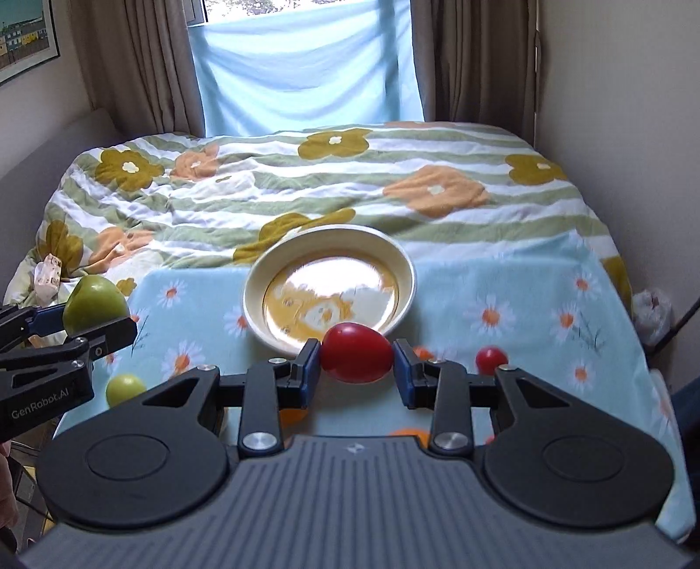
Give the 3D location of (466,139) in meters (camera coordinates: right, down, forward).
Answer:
(0.413, -0.475, 1.082)

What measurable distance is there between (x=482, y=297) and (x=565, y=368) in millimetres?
132

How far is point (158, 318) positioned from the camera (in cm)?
38.9

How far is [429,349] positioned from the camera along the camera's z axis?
0.326 metres

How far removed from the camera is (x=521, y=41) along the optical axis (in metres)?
1.008

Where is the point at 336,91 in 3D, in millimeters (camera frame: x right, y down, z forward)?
(-87, -869, 1429)

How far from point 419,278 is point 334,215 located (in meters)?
0.435

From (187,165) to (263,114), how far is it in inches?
21.15

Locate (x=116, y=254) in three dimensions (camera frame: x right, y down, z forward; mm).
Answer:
(-738, -44, 815)

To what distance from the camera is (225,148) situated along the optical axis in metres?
1.188

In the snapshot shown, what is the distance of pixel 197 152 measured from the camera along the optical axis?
1245 millimetres

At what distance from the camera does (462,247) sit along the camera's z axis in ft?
2.288

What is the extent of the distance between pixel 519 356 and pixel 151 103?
178.0 centimetres

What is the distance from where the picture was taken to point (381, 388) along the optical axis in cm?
30.0

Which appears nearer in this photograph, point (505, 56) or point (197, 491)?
point (197, 491)

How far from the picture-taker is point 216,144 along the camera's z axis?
4.039 feet

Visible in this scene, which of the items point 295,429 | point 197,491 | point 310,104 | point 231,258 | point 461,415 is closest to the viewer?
point 197,491

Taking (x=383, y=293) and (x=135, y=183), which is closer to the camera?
(x=383, y=293)

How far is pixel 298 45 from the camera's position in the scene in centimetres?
126.9

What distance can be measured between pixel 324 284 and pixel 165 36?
1.533 meters

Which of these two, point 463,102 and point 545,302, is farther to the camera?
point 463,102

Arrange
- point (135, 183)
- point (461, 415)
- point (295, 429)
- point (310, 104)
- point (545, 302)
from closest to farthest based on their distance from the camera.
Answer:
point (461, 415) < point (295, 429) < point (545, 302) < point (135, 183) < point (310, 104)

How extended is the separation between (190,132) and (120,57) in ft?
2.017
